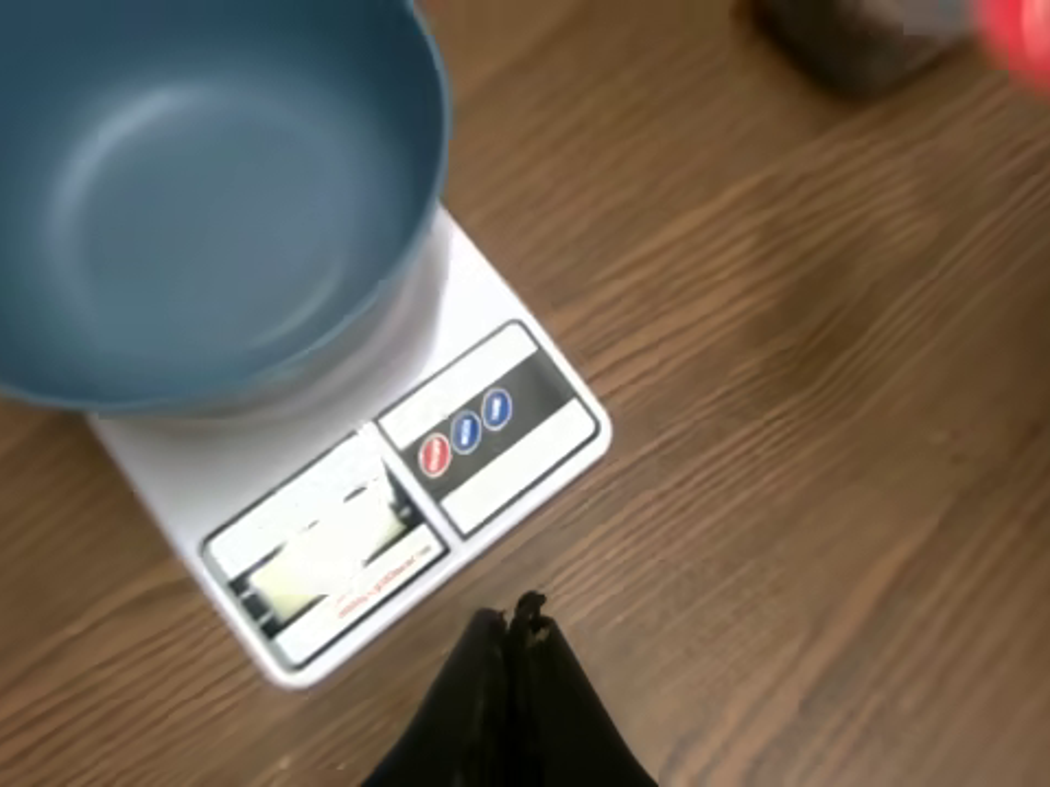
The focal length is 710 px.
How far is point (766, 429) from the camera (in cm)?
29.3
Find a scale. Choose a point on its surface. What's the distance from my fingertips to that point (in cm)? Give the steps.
Where the fingertips would meet: at (514, 647), depth ≈ 9.5 cm
Scale: at (331, 490), depth ≈ 25.0 cm
Ahead = object depth − fingertip depth = 25.0 − 9.5 = 15.5 cm
Right of the fingertips ≈ -6.6 cm
Down from the fingertips ≈ 0.0 cm
Total distance = √(ahead² + right² + down²) = √(15.5² + (-6.6)² + 0.0²) = 16.8 cm
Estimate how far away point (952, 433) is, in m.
0.300
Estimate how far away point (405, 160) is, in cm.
23.9
